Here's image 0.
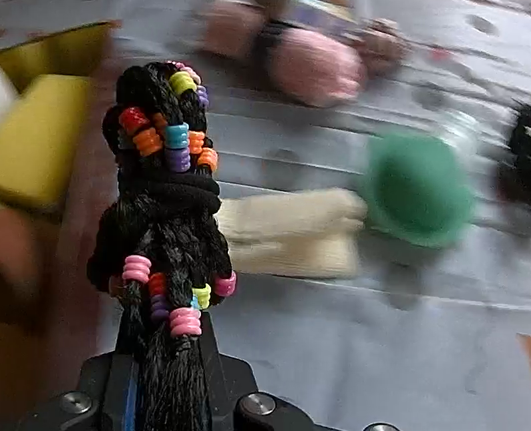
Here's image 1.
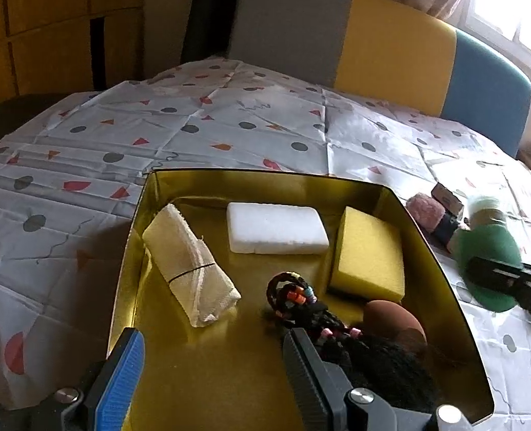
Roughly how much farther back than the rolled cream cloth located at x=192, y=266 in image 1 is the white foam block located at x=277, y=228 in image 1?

5.5 cm farther.

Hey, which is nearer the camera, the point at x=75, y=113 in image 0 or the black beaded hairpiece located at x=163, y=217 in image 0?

Pretty sure it's the black beaded hairpiece located at x=163, y=217 in image 0.

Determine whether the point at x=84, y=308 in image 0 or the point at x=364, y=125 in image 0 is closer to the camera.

The point at x=84, y=308 in image 0 is closer.

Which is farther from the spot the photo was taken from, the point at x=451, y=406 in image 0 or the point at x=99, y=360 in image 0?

The point at x=451, y=406 in image 0 is further away.

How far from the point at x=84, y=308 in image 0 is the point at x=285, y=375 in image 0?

Straight line: 10.2 cm.

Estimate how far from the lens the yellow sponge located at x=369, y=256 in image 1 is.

Roughly 29.0 cm.

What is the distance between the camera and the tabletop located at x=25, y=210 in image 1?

Estimated at 30.0 cm.

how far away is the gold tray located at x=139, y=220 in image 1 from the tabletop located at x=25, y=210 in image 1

It comes to 17.9 cm.

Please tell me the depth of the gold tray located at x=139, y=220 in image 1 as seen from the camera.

I'd estimate 26.2 cm.

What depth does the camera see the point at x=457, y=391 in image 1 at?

20.7 cm or so.

